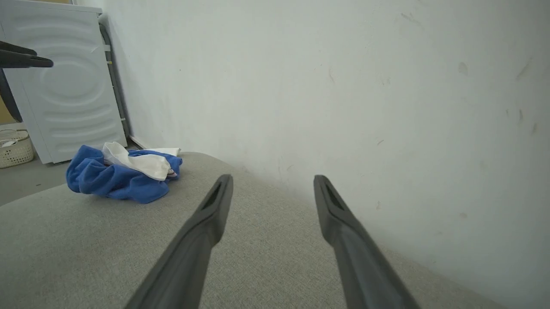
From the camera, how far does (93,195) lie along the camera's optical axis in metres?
0.376

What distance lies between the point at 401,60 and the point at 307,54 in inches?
6.76

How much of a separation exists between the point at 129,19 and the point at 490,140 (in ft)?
4.422

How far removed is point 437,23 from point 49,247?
23.33 inches

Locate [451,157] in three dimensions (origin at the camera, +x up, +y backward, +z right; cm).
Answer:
(-0.5, -30.0, 25.9)

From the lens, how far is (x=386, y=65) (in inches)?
12.84

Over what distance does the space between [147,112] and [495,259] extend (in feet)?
4.599

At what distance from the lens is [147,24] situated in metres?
0.865

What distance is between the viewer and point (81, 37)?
114.7cm

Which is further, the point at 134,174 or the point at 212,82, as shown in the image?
the point at 212,82

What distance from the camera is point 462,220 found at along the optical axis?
310 millimetres

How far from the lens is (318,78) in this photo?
41.5cm

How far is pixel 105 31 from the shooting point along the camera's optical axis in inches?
49.54

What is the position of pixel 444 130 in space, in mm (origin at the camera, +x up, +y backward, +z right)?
(34, -297, 246)

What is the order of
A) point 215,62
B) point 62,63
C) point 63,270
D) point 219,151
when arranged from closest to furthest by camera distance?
point 63,270
point 215,62
point 219,151
point 62,63

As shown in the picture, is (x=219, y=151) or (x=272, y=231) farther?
(x=219, y=151)

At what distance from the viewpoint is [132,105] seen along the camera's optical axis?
4.353ft

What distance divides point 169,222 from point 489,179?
454 millimetres

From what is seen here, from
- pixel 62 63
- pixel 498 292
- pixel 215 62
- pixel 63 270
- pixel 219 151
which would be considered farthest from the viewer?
pixel 62 63

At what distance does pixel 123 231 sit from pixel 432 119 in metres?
0.469

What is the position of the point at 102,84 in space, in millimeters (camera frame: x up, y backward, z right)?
(432, -1283, -1043)

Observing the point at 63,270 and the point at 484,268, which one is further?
the point at 484,268

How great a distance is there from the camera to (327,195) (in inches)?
3.64
